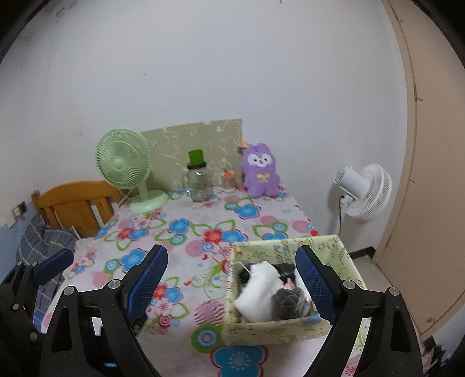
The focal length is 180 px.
When the yellow-green printed fabric box and the white fan at column 363, row 191 are compared by camera distance, the farther is the white fan.
The segment joining the white fan at column 363, row 191 and the yellow-green printed fabric box at column 291, row 328 has a length of 27.5 in.
Seen from the camera, of the purple plush and the green desk fan at column 123, row 165 the further one is the purple plush.
For the purple plush, the width is 5.1 in.
Of the green lid and the small orange-lidded jar, the one with the larger depth is the small orange-lidded jar.
